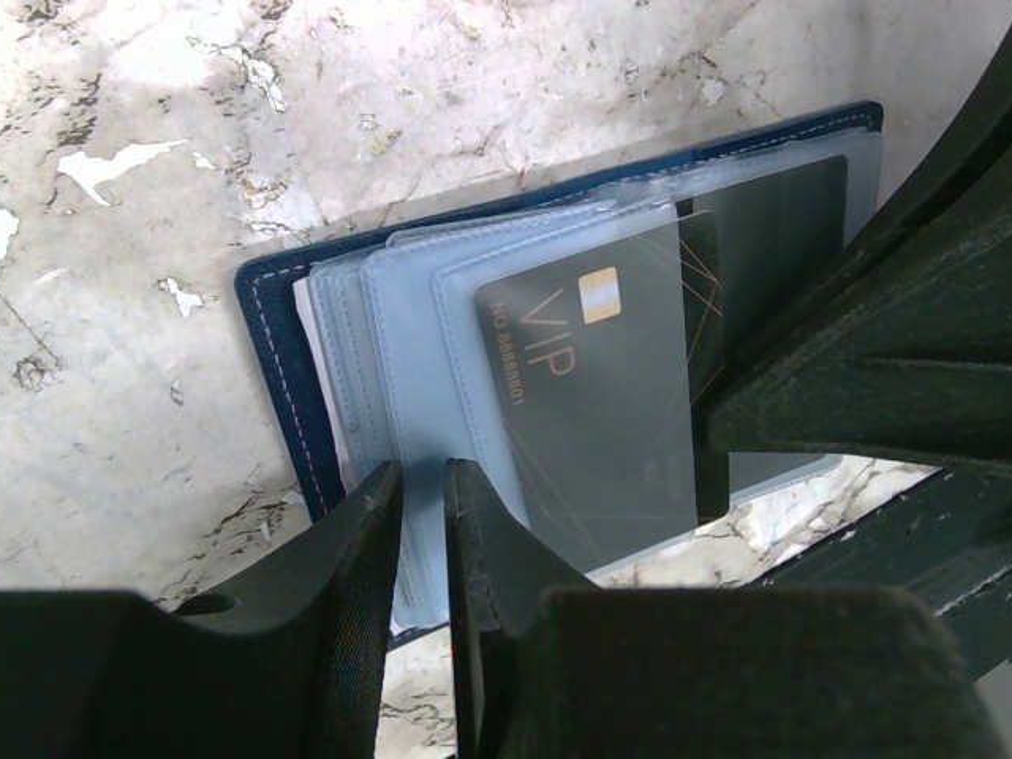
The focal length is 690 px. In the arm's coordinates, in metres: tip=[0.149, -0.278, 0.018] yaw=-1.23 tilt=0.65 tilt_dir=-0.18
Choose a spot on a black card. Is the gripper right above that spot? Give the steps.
Black card: pixel (601, 411)
Where the gripper would land: (421, 472)
Error right in the image ≈ 0.042 m
Error up in the image ≈ 0.010 m
Image right, in the arm's axes = (cos(yaw), sin(yaw)) = (cos(-1.23), sin(-1.23)) = (0.334, -0.942)
Image up, in the arm's axes = (-sin(yaw), cos(yaw)) = (0.942, 0.334)
Move = error right × image right + error up × image up = 0.042 × (0.334, -0.942) + 0.010 × (0.942, 0.334) = (0.023, -0.036) m
Target = tip + move = (0.149, -0.278) + (0.023, -0.036) = (0.172, -0.314) m
Distance to move = √(0.023² + (-0.036)²) = 0.043 m
Lined up (within 0.02 m)? 0.043 ≥ 0.02, so no
